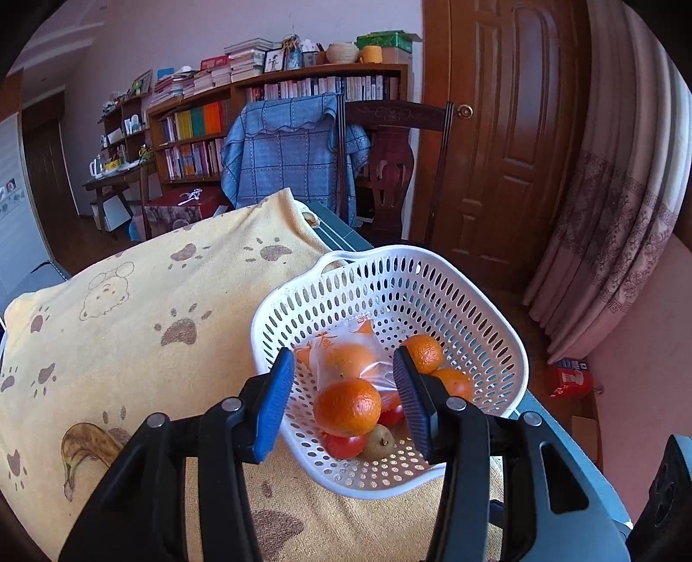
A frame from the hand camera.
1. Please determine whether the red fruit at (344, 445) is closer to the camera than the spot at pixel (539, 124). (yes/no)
Yes.
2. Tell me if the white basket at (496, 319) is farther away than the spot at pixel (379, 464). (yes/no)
Yes.
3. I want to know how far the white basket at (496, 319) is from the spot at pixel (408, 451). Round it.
12 centimetres.
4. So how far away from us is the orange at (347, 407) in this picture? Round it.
12 centimetres.
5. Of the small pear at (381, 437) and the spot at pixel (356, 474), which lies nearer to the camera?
The spot at pixel (356, 474).
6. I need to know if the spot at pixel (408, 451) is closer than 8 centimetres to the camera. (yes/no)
No.
